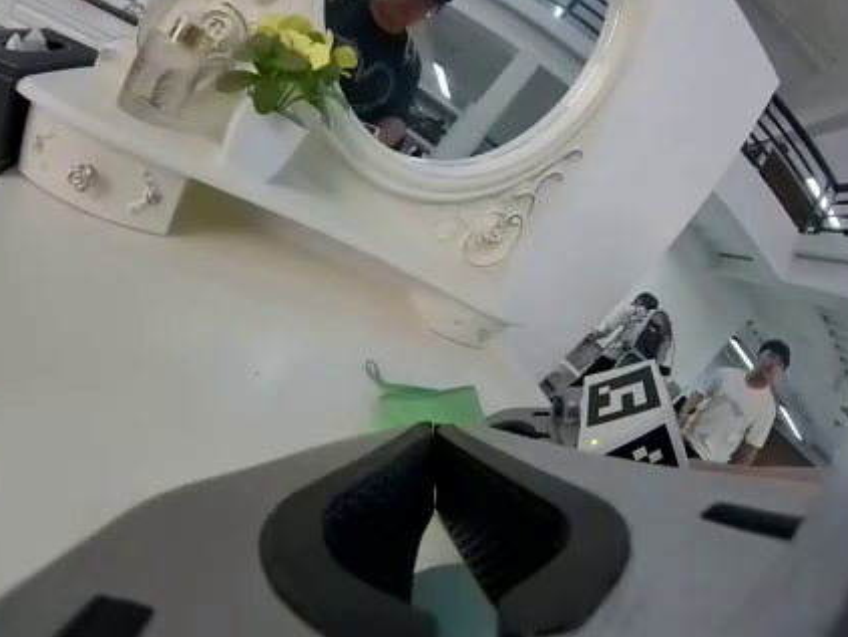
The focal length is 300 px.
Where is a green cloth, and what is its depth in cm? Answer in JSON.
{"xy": [402, 406], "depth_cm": 25.6}
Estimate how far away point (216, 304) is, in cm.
23.6
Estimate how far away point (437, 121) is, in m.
2.904
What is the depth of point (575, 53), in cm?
241.5
